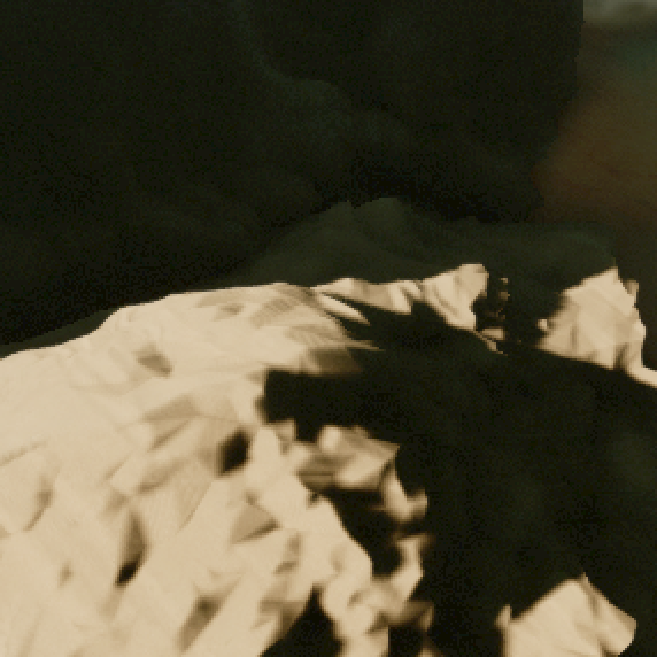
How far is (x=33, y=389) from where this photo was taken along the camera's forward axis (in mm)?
10845

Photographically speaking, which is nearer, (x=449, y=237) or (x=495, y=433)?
(x=495, y=433)

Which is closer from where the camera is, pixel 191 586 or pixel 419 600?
pixel 191 586

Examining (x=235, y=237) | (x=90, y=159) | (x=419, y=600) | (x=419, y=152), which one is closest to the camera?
(x=419, y=600)

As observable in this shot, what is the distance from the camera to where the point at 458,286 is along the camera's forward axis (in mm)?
17142

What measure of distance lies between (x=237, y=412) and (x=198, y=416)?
50 cm

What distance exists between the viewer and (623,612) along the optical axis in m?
11.7

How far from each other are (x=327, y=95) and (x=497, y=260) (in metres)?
10.7

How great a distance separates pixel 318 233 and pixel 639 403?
9.11 m

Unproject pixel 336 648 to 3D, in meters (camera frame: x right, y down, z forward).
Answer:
(0.10, 3.78, 9.71)

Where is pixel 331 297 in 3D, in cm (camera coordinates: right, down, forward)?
(7, -72, 1502)

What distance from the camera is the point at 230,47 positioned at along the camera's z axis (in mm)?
23458

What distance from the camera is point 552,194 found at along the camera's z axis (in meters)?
27.2

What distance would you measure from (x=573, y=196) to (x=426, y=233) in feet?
28.1

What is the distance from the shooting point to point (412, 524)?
34.6ft

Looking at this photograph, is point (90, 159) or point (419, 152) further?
point (419, 152)

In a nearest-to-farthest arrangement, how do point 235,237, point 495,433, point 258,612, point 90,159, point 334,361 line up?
1. point 258,612
2. point 334,361
3. point 495,433
4. point 90,159
5. point 235,237

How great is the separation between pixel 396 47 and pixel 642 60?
1245cm

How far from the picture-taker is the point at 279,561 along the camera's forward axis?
957 centimetres

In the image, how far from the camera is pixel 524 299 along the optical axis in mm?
18731

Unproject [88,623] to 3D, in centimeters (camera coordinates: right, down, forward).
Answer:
(-277, 330, 918)

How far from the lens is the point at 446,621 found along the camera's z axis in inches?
432

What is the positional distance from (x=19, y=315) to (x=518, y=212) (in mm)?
17799
